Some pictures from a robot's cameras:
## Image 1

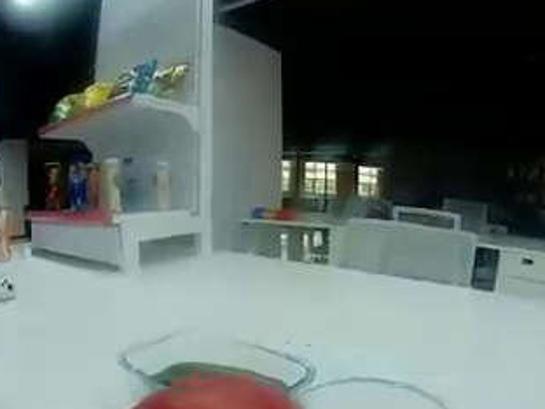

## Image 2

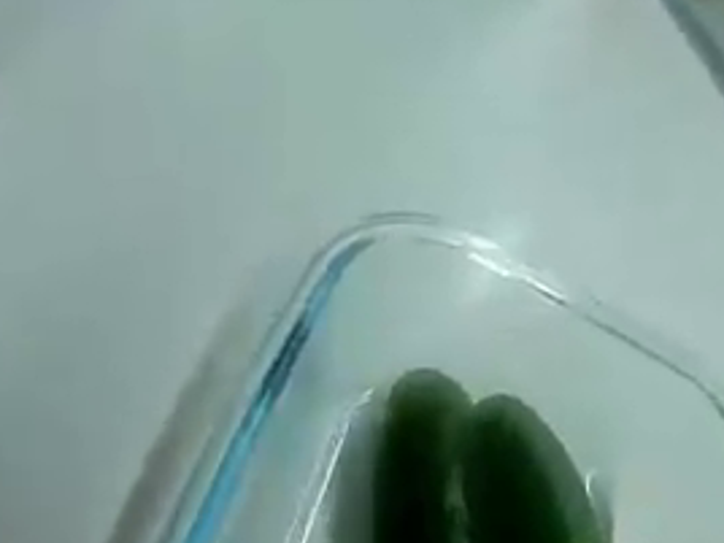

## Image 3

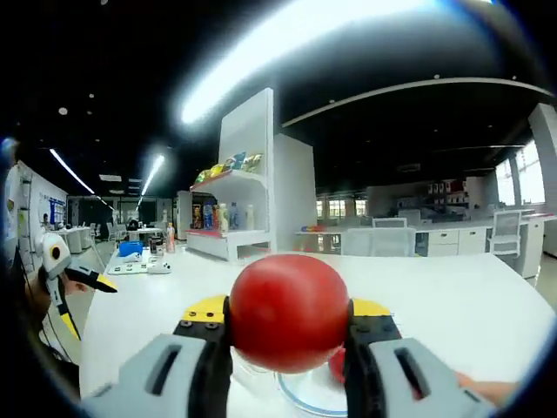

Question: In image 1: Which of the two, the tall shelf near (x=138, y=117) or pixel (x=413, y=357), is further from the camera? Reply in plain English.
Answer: Checking the tall shelf near (x=138, y=117) against pixel (x=413, y=357), the farther from the camera turns out to be the tall shelf near (x=138, y=117).

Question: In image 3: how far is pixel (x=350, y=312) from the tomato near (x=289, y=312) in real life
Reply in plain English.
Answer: The actual distance between the tomato near (x=289, y=312) and pixel (x=350, y=312) is close to 0.1 ft.

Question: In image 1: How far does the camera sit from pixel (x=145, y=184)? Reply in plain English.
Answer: The camera sees pixel (x=145, y=184) at a depth of 4.3 ft.

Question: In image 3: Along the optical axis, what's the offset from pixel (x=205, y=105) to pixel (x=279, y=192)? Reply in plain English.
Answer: Subtracting the depth of pixel (x=205, y=105) from that of pixel (x=279, y=192) gives 3.3 ft.

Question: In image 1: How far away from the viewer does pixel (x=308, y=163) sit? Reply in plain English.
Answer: The image puts pixel (x=308, y=163) at a depth of 13.7 ft.

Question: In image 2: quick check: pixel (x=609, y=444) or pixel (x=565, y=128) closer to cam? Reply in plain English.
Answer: Of pixel (x=609, y=444) and pixel (x=565, y=128), the lower depth value goes to pixel (x=609, y=444).

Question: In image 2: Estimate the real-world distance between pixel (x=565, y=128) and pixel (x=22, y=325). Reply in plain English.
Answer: In the real scene, pixel (x=565, y=128) and pixel (x=22, y=325) are separated by 1.1 ft, point to point.

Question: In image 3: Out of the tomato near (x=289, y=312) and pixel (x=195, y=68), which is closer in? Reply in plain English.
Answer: Looking at the tomato near (x=289, y=312) and pixel (x=195, y=68), what sits nearer the lens is the tomato near (x=289, y=312).

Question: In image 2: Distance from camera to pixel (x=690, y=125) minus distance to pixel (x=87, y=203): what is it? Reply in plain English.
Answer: The difference in camera distance, pixel (x=690, y=125) minus pixel (x=87, y=203), is 1.0 ft.

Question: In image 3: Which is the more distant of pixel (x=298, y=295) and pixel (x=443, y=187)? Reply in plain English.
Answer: Of pixel (x=298, y=295) and pixel (x=443, y=187), the one with the larger depth is pixel (x=443, y=187).

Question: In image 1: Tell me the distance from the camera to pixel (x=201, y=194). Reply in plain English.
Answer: The range from the camera to pixel (x=201, y=194) is 4.3 ft.

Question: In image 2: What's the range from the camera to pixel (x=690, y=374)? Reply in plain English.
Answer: From where the picture was taken, pixel (x=690, y=374) is about 0.8 ft away.

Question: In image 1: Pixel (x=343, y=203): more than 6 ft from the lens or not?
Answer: Yes

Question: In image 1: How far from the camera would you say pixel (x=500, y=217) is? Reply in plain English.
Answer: By my estimate, pixel (x=500, y=217) is 10.5 ft from the camera.

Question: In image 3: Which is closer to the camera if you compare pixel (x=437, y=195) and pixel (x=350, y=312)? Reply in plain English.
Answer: Out of pixel (x=437, y=195) and pixel (x=350, y=312), closest to the camera is pixel (x=350, y=312).

